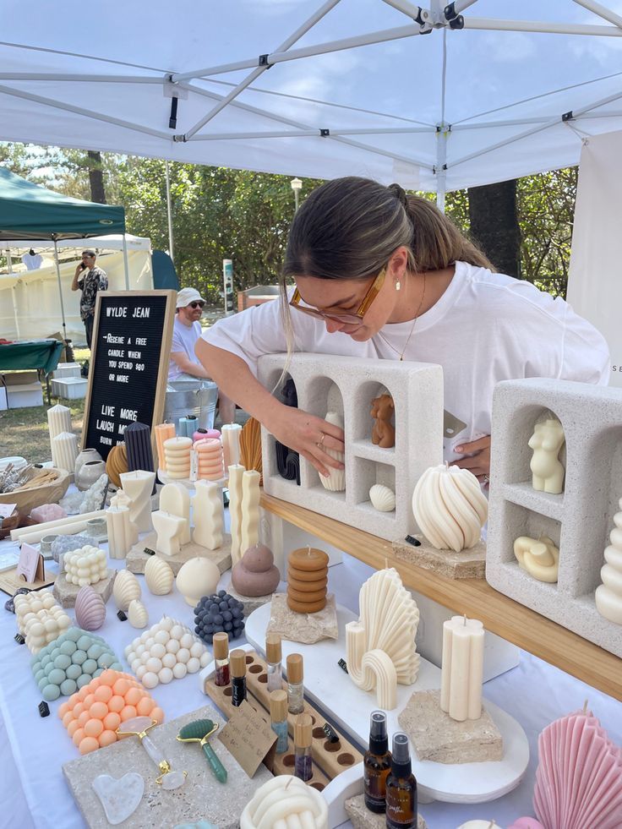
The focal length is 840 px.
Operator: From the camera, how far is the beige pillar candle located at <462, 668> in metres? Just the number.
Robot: 0.881
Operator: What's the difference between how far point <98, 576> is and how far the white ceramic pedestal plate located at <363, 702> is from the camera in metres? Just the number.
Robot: 0.334
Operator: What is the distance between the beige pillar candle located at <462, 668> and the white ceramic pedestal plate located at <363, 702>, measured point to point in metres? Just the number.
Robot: 0.145
